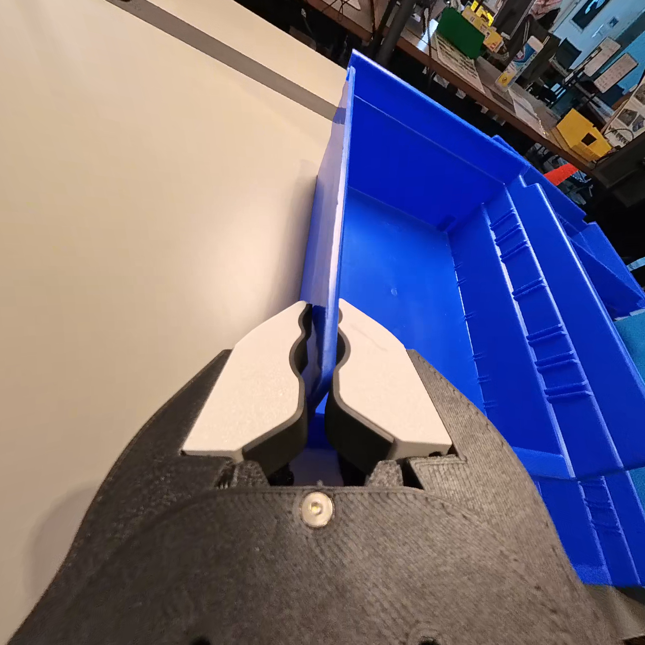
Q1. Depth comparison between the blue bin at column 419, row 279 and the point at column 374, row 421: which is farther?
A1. The blue bin at column 419, row 279

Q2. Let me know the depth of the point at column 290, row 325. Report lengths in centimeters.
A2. 10.8cm

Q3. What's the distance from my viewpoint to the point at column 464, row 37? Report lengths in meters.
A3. 1.481m

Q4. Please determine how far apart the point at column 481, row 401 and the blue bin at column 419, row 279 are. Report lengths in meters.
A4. 0.132m

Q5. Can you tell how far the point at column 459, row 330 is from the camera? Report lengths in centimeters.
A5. 27.9cm

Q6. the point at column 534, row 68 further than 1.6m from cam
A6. Yes

